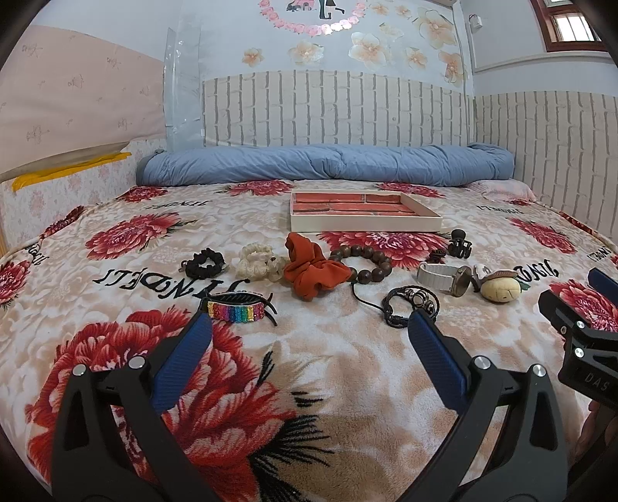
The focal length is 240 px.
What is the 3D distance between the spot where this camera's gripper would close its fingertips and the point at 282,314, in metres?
0.126

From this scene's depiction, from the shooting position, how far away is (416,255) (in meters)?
0.379

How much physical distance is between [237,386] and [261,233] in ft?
1.021

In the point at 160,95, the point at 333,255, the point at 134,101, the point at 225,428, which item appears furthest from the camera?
the point at 160,95

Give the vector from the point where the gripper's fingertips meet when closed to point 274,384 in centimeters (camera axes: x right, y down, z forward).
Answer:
(-2.7, 7.2, 3.0)

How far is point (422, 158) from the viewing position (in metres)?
0.987

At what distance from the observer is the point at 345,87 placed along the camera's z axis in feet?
3.896

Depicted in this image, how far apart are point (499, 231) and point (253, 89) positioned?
140.8 centimetres

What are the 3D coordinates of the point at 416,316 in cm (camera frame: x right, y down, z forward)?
(5.1, 3.3, 10.2)

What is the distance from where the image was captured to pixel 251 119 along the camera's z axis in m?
1.259

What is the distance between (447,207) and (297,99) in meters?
1.072

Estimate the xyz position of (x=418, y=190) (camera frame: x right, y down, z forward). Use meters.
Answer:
(0.433, -0.217, 0.854)

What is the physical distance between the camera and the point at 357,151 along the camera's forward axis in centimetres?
103.1

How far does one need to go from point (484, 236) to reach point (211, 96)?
153.6 cm

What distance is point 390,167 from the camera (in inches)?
38.17

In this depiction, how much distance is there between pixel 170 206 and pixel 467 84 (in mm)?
1919

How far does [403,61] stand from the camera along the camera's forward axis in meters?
1.091

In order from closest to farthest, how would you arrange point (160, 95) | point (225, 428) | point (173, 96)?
point (225, 428)
point (160, 95)
point (173, 96)

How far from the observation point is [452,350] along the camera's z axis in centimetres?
7.1

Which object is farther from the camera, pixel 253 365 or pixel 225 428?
pixel 253 365

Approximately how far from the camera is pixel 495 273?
0.235 m

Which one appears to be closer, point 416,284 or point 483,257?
point 416,284

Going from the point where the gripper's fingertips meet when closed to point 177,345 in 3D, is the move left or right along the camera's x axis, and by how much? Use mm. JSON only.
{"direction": "left", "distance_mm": 50}

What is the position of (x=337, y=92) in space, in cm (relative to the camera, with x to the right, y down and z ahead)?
(17.1, -91.1, 120.0)

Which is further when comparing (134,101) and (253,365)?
(134,101)

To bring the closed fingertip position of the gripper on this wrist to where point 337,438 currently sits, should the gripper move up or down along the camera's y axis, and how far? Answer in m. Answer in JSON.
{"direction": "down", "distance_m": 0.091}

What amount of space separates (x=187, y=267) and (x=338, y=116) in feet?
4.256
